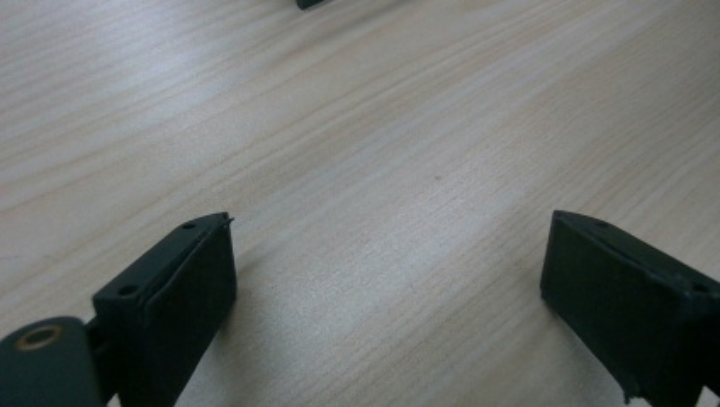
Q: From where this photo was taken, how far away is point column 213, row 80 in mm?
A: 140 millimeters.
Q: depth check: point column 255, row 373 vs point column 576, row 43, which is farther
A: Point column 576, row 43.
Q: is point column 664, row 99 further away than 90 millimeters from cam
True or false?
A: True.
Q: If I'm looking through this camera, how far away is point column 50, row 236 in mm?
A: 109 millimeters.
